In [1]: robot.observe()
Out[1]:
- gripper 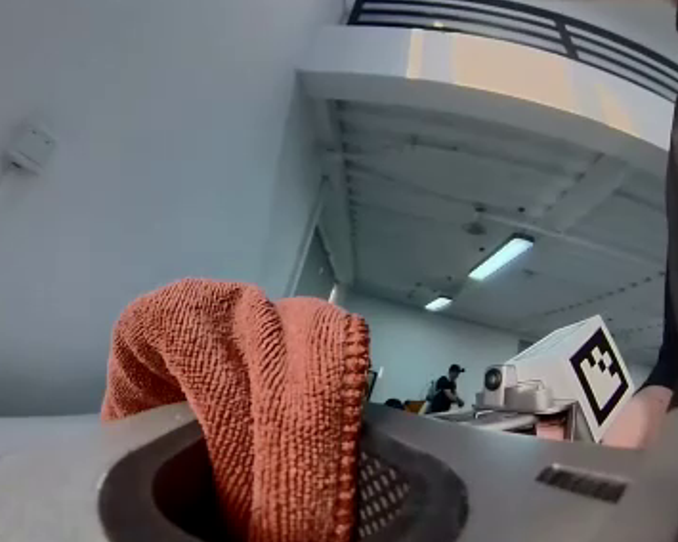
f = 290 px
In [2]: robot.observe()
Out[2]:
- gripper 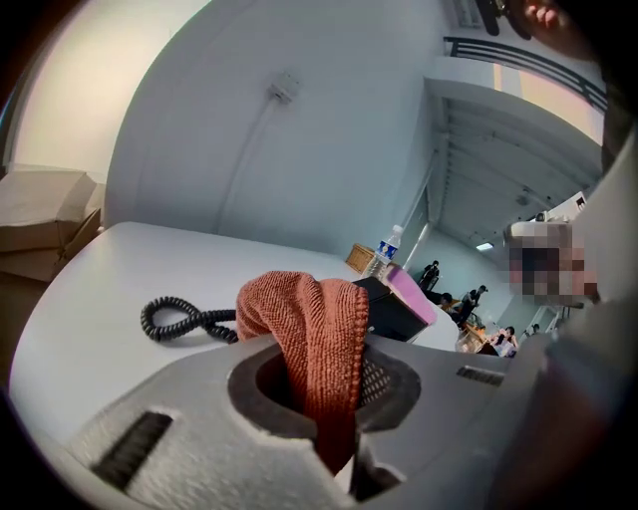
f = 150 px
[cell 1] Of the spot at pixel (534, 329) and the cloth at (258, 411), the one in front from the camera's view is the cloth at (258, 411).
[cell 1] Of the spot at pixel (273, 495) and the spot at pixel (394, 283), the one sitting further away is the spot at pixel (394, 283).
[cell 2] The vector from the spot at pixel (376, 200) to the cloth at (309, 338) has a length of 1.14 meters.
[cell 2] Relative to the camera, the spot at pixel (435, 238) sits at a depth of 3.87 meters.
